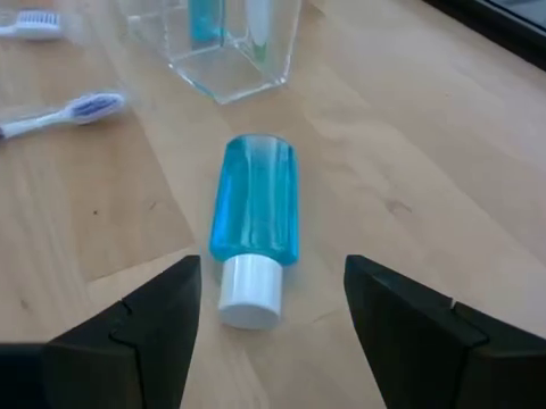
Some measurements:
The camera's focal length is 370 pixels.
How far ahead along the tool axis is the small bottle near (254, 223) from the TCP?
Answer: Approximately 0.033 meters.
